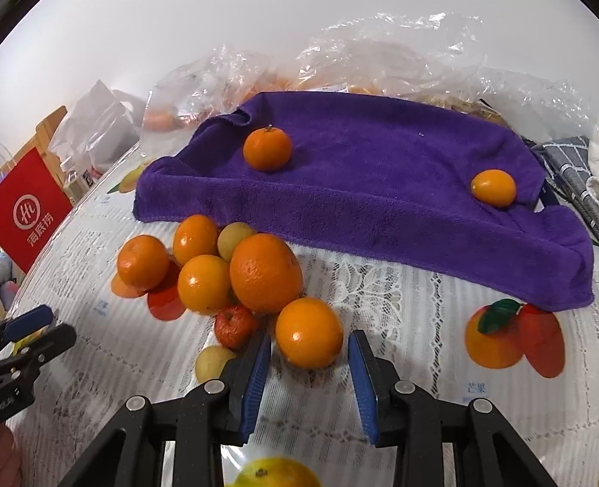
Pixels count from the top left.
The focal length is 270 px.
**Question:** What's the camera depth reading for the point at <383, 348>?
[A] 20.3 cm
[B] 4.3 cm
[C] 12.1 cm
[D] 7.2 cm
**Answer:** [C]

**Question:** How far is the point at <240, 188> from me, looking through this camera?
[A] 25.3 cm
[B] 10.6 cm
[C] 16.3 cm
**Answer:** [C]

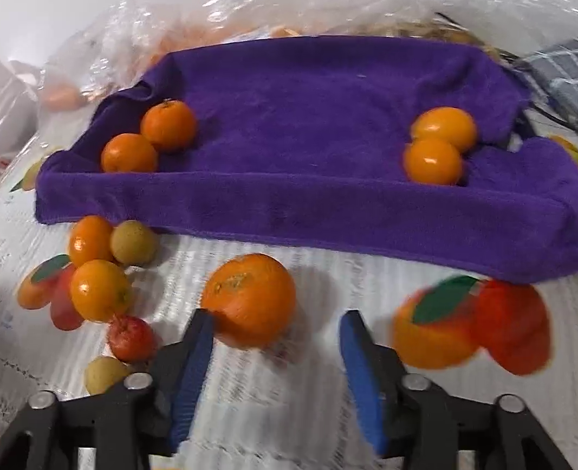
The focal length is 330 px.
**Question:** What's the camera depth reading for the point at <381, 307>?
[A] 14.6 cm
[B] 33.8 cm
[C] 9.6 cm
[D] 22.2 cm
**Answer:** [A]

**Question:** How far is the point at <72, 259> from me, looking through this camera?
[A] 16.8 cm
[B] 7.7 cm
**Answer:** [A]

